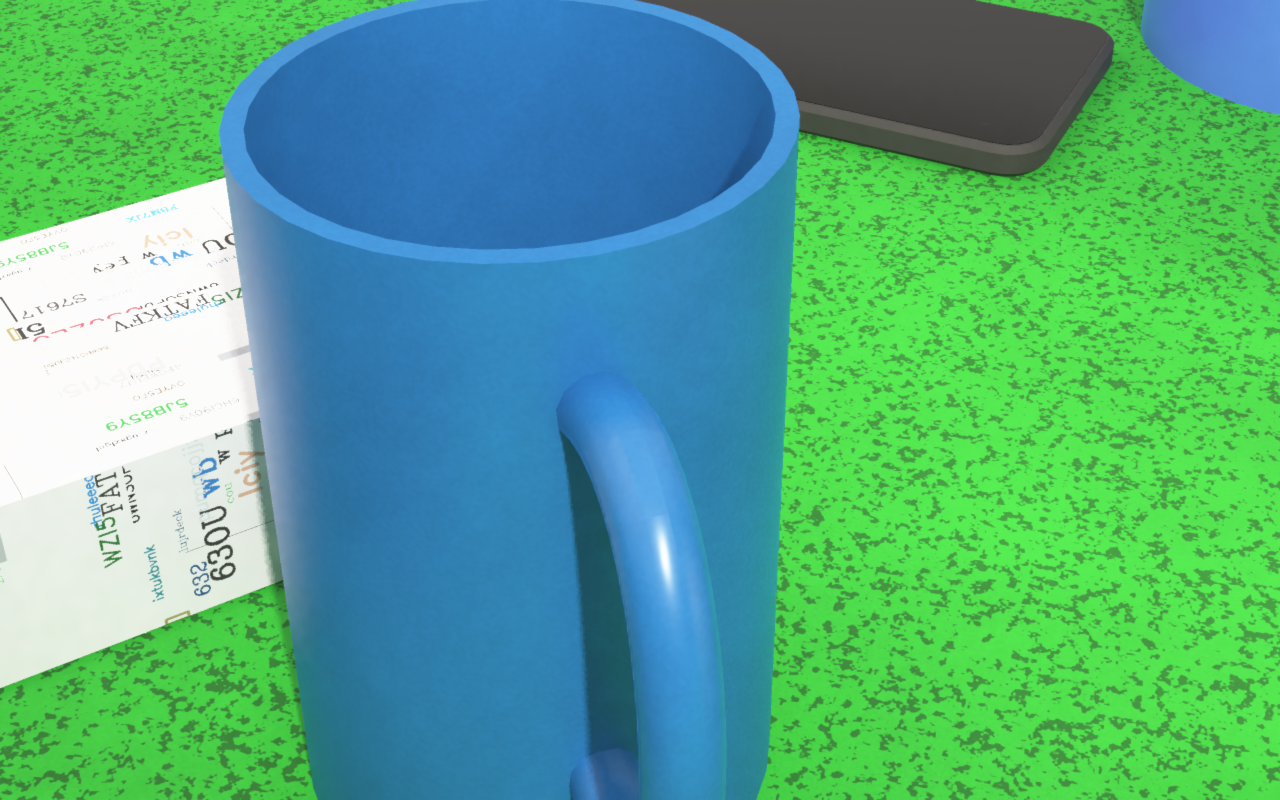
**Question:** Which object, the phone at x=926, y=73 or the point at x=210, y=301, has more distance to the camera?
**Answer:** It's the phone at x=926, y=73.

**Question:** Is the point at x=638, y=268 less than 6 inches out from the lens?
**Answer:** No

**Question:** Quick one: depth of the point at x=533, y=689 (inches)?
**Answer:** Close to 10.2 inches.

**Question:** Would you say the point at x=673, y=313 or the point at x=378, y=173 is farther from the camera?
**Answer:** It's the point at x=378, y=173.

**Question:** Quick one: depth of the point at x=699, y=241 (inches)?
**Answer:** Depth: 9.0 inches.

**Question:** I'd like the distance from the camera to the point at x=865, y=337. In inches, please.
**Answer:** Estimated at 15.9 inches.

